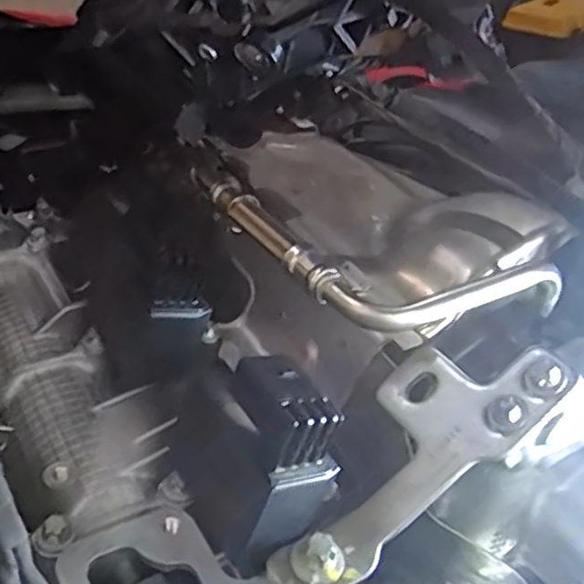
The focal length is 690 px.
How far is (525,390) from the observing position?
22.9 centimetres

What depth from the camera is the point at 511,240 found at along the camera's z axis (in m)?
0.308

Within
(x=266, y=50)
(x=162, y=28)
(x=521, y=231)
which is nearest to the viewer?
(x=266, y=50)

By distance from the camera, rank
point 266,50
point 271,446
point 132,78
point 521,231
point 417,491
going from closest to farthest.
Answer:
1. point 271,446
2. point 417,491
3. point 266,50
4. point 521,231
5. point 132,78

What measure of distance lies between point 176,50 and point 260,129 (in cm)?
10.8

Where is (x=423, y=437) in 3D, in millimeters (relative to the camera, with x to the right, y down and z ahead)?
(46, 51, 237)

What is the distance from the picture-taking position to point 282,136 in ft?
1.241

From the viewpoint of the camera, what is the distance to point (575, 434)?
25.1 centimetres

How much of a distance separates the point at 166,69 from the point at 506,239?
0.557 ft

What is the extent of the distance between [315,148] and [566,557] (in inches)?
9.05

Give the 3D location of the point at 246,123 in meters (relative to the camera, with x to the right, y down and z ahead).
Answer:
(-0.026, -0.096, 0.392)

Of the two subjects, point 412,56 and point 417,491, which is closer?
point 417,491

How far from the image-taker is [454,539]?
0.238 m

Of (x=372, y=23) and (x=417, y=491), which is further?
(x=372, y=23)

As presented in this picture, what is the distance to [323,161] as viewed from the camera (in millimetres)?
368

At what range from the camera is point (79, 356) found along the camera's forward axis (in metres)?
0.302

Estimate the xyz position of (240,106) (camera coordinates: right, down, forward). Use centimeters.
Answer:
(-2.9, -10.4, 38.8)

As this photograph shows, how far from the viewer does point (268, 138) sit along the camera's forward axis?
1.261 feet

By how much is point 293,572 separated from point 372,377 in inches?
3.77

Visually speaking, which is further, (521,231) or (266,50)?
(521,231)

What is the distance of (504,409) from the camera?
0.224 meters

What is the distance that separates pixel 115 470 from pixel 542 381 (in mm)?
158

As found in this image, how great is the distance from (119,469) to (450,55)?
213 millimetres
